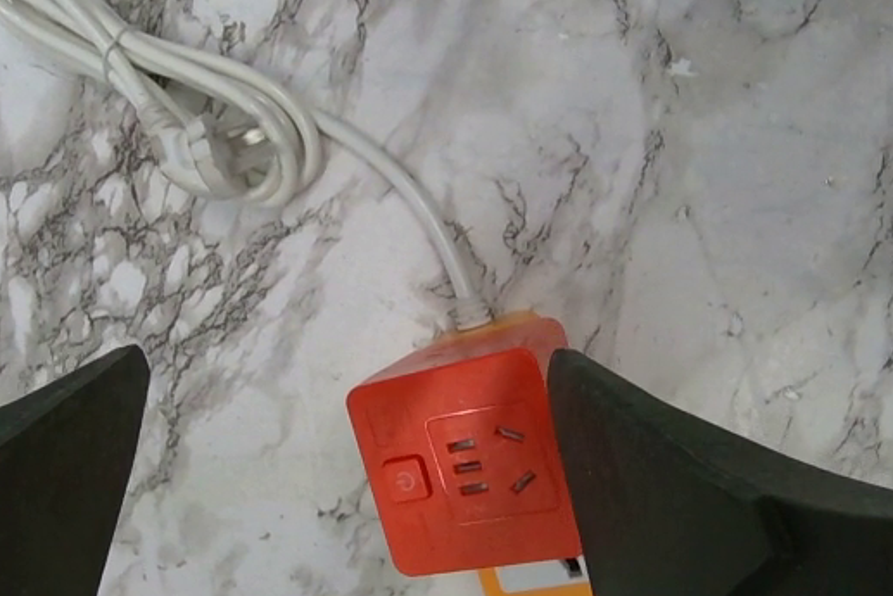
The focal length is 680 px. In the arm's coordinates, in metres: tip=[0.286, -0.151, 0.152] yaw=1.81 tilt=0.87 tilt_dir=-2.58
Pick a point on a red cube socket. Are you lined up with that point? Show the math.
Red cube socket: pixel (453, 429)
Spot straight below the gripper: (474, 306)
Offset right in the picture ≈ 0.012 m, after correcting for the viewing angle (in raw pixels, the point is left of the landing spot)
Offset up in the picture ≈ -0.026 m
Picture right, in the arm's axes = (cos(yaw), sin(yaw)) = (cos(1.81), sin(1.81)) = (-0.237, 0.972)
Picture up, in the arm's axes = (-sin(yaw), cos(yaw)) = (-0.972, -0.237)
Move = offset right × picture right + offset up × picture up = 0.012 × (-0.237, 0.972) + (-0.026) × (-0.972, -0.237) = (0.022, 0.018) m
Target = tip + move = (0.286, -0.151) + (0.022, 0.018) = (0.308, -0.133) m
Length of the move = √(0.022² + 0.018²) = 0.028 m
Lined up (within 0.02 m)? 0.028 ≥ 0.02, so no
